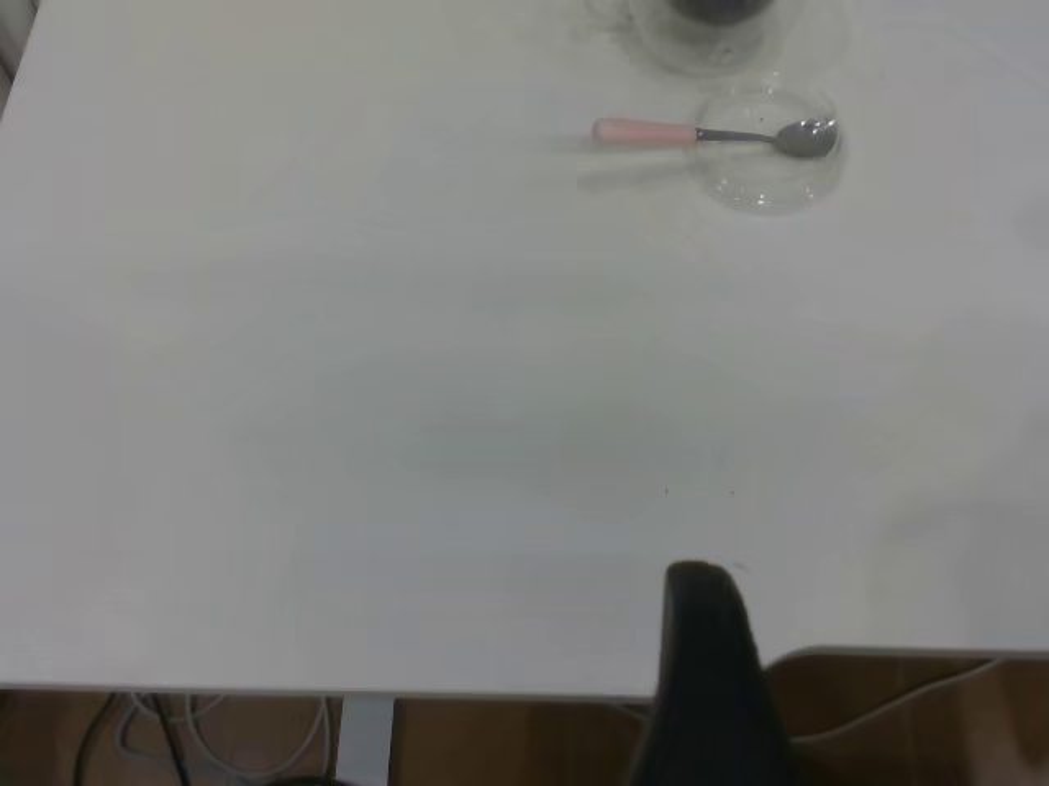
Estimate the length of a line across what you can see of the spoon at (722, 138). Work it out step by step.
Real size ≈ 14.0 cm
Edge pixels: (594, 138), (836, 138)
Size in pixels = 836 − 594 = 242 px
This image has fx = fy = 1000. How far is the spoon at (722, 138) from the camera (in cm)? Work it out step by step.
Depth = focal length × real size / size in pixels = 1000 × 14.0 / 242 = 57.9 cm
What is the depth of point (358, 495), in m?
0.49
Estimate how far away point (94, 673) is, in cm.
45.2
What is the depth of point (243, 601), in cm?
46.6
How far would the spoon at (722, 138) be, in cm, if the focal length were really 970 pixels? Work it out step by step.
Depth = focal length × real size / size in pixels = 970 × 14.0 / 242 = 56.1 cm
